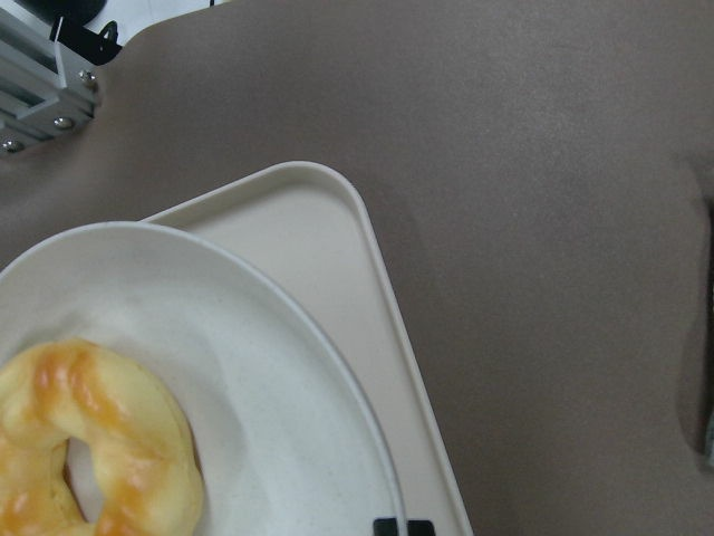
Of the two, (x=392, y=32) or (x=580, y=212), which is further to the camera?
(x=392, y=32)

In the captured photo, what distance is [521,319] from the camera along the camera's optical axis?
209mm

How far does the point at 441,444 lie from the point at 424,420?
0.037 feet

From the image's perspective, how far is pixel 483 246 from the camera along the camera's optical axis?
217mm

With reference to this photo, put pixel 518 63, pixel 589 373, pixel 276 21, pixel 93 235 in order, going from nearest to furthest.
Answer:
pixel 93 235, pixel 589 373, pixel 518 63, pixel 276 21

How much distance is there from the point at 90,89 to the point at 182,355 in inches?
6.46

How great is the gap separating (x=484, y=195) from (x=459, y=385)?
0.080 metres

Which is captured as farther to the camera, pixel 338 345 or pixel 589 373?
pixel 338 345

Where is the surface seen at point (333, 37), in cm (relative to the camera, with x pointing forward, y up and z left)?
(24.8, 11.0, 1.2)

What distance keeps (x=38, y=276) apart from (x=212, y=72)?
132mm

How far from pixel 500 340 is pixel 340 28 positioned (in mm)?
163

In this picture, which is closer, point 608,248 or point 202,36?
point 608,248

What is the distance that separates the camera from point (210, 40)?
265 millimetres

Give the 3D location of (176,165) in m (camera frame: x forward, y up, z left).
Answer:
(0.260, 0.051, 0.092)

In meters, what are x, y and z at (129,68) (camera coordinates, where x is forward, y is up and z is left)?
(0.274, 0.105, 0.121)

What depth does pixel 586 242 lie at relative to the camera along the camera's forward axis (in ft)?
0.678

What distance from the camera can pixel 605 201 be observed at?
20.7cm

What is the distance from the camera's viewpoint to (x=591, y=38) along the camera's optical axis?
0.217 meters

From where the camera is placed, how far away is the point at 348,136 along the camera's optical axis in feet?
0.784

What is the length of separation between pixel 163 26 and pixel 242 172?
0.097m

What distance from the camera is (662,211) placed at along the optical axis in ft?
0.659

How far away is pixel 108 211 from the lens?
10.52 inches

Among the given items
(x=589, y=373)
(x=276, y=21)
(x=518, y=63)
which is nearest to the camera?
(x=589, y=373)
